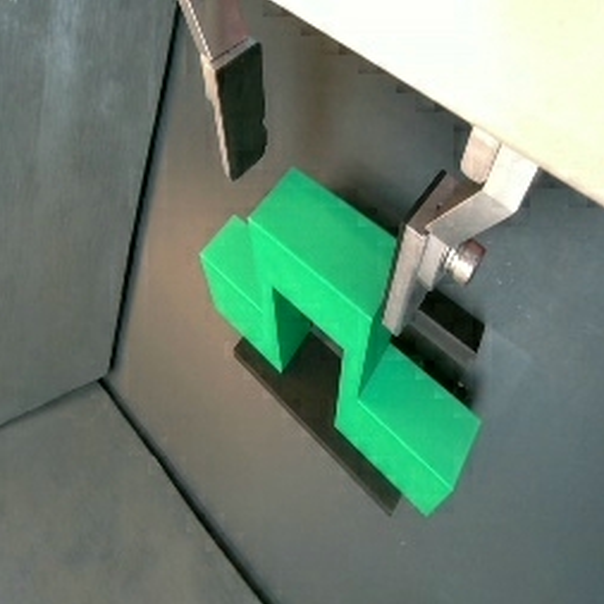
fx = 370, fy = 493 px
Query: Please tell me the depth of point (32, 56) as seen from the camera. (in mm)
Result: 266
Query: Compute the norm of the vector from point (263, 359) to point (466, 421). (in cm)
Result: 12.1
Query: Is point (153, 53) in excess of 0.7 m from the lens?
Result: no
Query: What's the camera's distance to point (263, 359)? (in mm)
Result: 240
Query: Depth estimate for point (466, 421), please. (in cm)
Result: 17.4
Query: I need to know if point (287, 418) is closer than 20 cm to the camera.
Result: no
